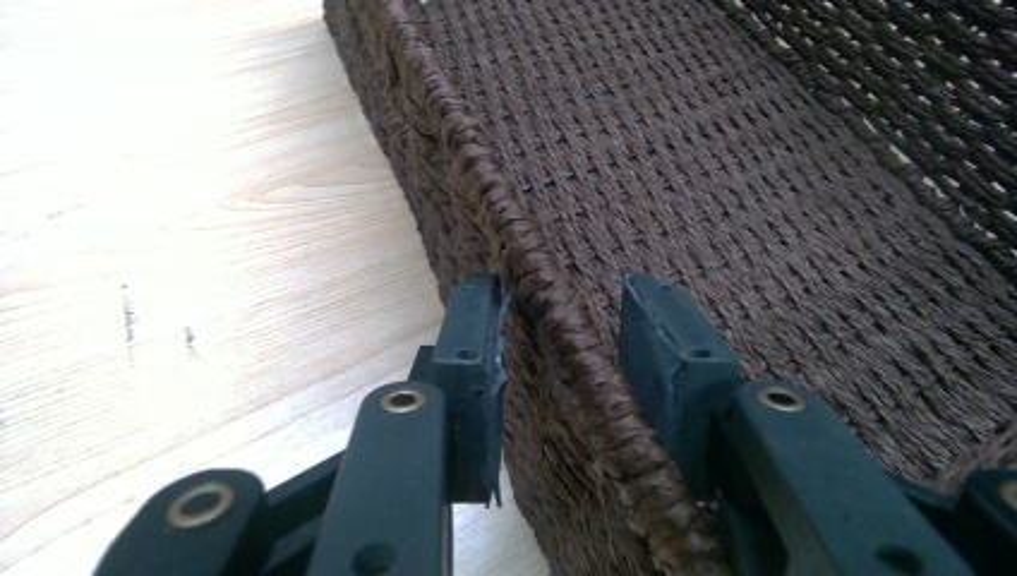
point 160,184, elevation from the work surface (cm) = 0.0
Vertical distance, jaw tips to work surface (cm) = 9.2
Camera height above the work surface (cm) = 19.0
